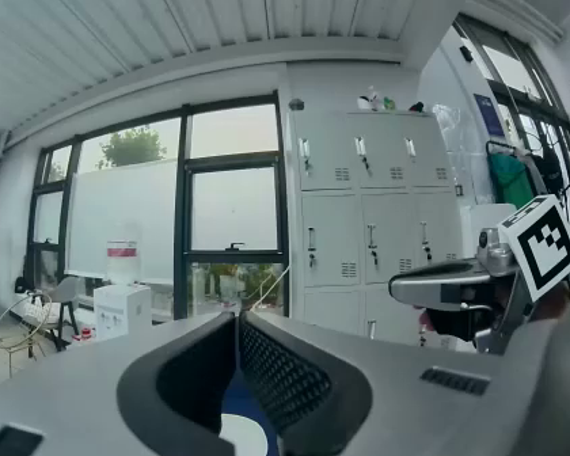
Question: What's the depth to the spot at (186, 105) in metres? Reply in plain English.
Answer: Looks like 1.81 meters.

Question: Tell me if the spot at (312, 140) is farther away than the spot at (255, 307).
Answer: No.

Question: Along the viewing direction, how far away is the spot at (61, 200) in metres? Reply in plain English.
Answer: It's roughly 1.67 meters from the lens.

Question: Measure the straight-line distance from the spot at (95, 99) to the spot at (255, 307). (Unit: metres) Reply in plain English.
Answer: Looks like 2.83 meters.

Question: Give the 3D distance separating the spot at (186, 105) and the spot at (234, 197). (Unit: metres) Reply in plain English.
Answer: Straight line: 1.20 meters.

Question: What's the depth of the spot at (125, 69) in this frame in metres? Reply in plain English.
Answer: Approximately 1.37 meters.

